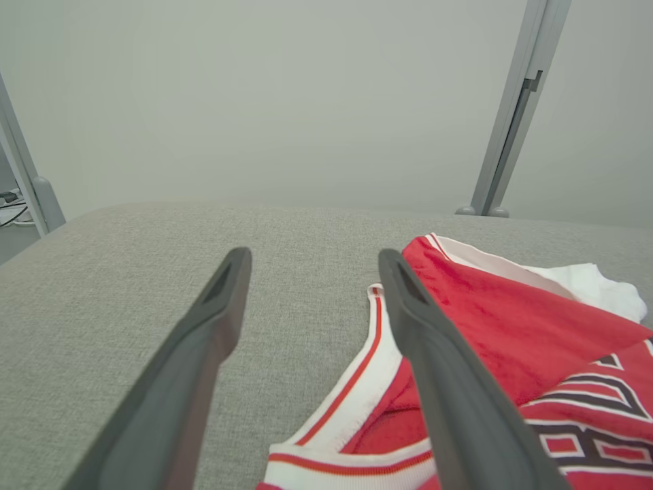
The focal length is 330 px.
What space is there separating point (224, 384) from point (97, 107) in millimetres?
686

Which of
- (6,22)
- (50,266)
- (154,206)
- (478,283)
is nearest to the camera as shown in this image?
(478,283)

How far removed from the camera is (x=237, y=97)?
60.1 centimetres

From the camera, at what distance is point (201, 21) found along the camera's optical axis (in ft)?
1.760

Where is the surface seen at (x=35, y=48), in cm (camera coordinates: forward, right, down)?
(57.8, -54.1, -36.6)

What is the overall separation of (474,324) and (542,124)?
0.541m

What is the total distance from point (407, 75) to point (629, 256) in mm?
416

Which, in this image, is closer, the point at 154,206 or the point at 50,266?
the point at 50,266

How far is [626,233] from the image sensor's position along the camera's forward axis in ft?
1.208

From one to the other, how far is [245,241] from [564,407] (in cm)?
26.6

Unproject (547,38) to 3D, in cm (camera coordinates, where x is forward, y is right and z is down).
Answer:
(51.3, 35.7, -33.3)

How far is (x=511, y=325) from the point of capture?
213 millimetres

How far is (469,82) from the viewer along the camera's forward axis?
554 millimetres

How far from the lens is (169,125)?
0.641 meters

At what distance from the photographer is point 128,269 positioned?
28.5cm

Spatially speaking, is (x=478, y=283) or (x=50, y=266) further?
(x=50, y=266)

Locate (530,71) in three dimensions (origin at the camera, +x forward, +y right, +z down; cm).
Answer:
(54.3, 34.3, -29.2)

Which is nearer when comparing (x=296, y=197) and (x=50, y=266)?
(x=50, y=266)

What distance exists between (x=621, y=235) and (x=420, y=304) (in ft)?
1.360

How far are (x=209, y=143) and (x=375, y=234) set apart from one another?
1.521 ft

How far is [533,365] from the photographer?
0.186m

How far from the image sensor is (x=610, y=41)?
504 mm

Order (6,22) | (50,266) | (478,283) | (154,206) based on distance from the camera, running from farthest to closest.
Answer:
(6,22)
(154,206)
(50,266)
(478,283)
